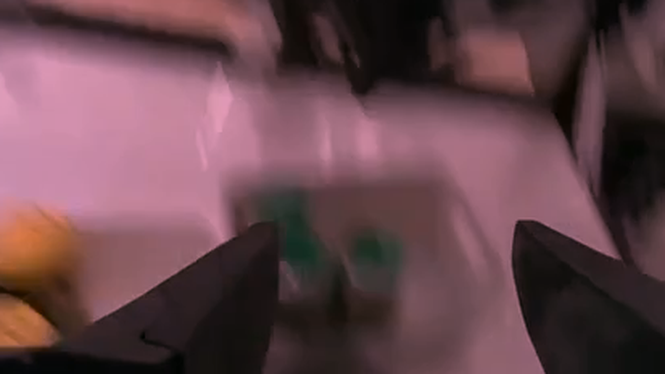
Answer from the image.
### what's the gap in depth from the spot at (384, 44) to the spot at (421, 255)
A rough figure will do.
About 0.12 m

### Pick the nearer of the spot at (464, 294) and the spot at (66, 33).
The spot at (464, 294)

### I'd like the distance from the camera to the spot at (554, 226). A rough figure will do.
About 0.51 m

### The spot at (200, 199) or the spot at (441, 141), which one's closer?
The spot at (200, 199)

